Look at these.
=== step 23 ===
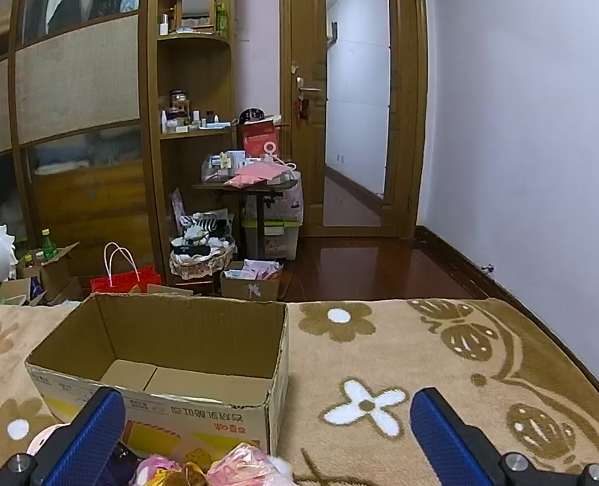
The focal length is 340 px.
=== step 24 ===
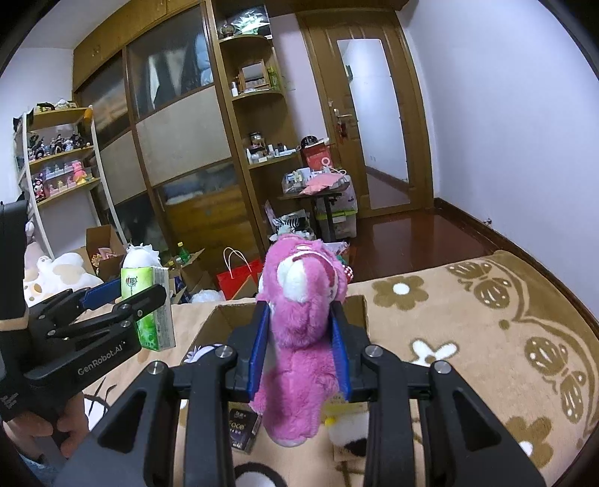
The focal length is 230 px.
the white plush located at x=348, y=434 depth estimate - 193 mm
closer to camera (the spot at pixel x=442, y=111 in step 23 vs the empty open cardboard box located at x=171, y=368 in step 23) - the empty open cardboard box located at x=171, y=368 in step 23
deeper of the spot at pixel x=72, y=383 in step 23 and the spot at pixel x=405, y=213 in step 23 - the spot at pixel x=405, y=213 in step 23
